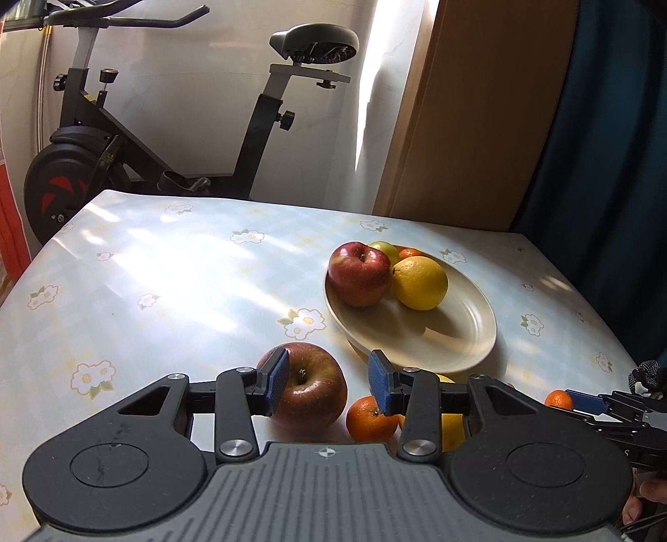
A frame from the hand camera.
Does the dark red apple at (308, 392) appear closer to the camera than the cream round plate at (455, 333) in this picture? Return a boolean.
True
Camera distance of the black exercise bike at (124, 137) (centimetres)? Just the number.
65.7
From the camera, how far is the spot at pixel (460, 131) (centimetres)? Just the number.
47.8
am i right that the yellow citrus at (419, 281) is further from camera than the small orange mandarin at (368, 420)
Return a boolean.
True
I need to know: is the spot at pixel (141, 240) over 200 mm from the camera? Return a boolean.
True
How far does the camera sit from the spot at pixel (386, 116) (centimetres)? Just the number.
59.1
